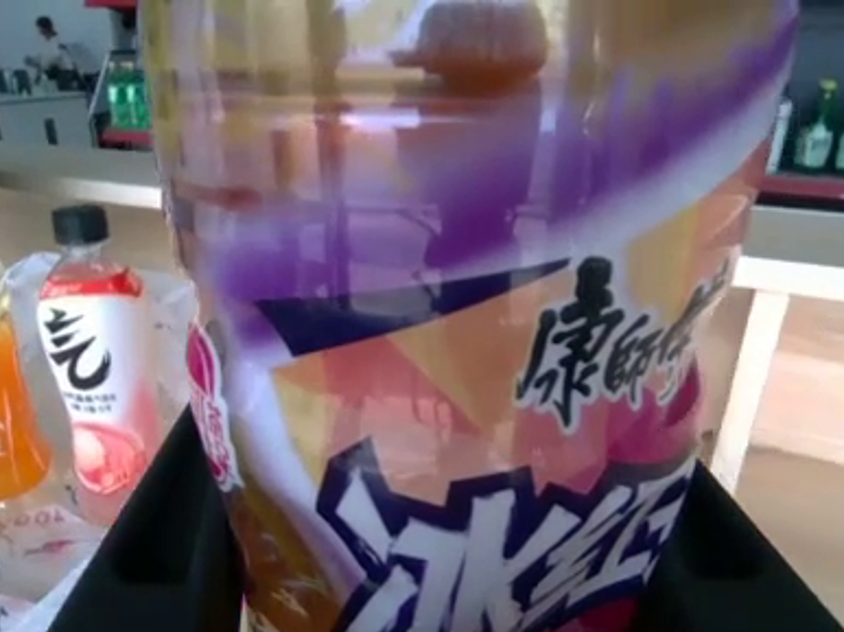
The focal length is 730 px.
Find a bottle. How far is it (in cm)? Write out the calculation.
Pixel: (92, 307)
Edge pixels: (56, 373), (152, 351)
Size in pixels = sqrt((152 - 56)**2 + (373 - 351)**2) = 98 px
Physical size ~ 5.4 cm
Depth = focal length * physical size / size in pixels = 730 * 5.4 / 98 = 40.2 cm
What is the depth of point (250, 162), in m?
0.06
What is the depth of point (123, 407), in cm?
42.5
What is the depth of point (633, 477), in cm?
7.2
